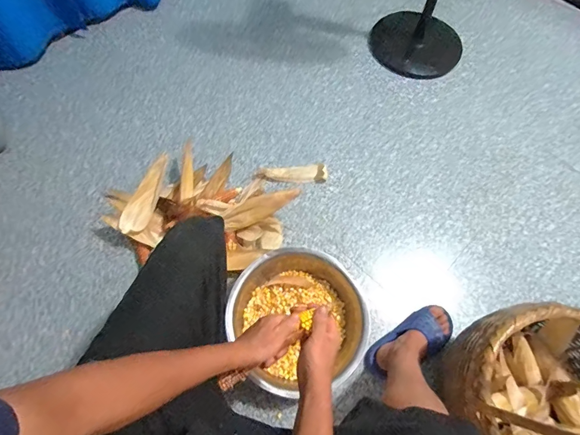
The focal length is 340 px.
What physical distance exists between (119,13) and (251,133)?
0.742 meters

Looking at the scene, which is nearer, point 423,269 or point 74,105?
point 423,269

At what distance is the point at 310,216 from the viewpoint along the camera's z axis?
1013 mm

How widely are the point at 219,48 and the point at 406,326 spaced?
1.125 meters

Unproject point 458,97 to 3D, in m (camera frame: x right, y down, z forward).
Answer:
(0.600, -0.430, 1.213)

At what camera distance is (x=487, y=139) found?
3.765ft

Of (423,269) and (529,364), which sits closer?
(529,364)

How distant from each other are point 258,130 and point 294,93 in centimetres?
20.7

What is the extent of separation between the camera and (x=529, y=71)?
50.53 inches

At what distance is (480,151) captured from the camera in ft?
3.702

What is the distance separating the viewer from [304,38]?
1.288 meters

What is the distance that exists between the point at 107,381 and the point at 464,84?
4.514ft

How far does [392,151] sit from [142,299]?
900 mm

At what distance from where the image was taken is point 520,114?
1.203 meters

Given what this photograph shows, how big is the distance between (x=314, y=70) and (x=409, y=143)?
0.439 metres

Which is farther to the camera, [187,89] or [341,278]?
[187,89]

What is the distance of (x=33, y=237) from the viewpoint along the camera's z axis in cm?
91.9

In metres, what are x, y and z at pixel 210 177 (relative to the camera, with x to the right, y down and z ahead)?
(-0.247, -0.122, 1.026)

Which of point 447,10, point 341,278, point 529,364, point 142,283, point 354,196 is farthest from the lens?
point 447,10

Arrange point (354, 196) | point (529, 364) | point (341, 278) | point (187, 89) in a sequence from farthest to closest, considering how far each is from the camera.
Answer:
1. point (187, 89)
2. point (354, 196)
3. point (341, 278)
4. point (529, 364)

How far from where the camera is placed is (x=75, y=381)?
0.346m

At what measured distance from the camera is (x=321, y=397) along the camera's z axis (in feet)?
1.541

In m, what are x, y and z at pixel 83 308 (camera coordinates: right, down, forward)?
(-0.538, 0.237, 0.862)
